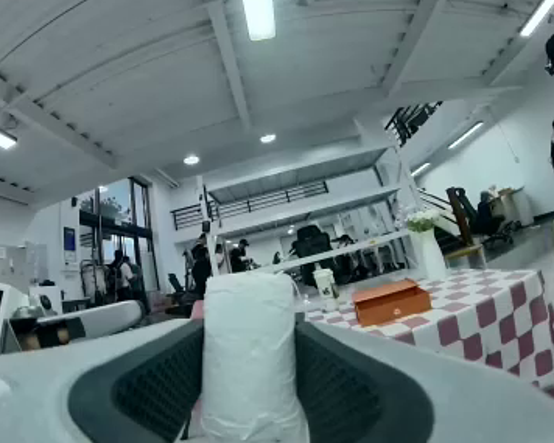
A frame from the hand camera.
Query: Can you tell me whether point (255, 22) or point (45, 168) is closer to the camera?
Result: point (255, 22)
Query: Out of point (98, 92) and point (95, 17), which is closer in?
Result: point (95, 17)
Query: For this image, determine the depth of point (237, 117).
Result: 2.78 metres
